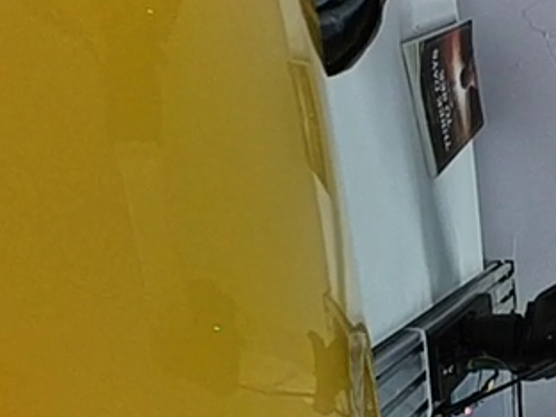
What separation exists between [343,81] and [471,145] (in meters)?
0.333

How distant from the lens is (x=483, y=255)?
799mm

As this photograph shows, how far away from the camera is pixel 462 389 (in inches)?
23.83

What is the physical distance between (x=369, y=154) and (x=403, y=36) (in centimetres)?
15.9

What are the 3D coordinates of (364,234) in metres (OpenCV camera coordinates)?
(0.071, 0.021, 0.498)

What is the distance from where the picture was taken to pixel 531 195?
753 millimetres

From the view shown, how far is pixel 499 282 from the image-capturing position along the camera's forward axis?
29.78 inches

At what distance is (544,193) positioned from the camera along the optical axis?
0.744 m

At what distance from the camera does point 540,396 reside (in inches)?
30.15

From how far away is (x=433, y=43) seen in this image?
0.615 metres

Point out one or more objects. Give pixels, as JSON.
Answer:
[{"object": "yellow cover", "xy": [43, 211]}]

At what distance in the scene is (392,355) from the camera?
0.512 meters

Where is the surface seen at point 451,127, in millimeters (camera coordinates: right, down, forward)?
(199, -93, 673)
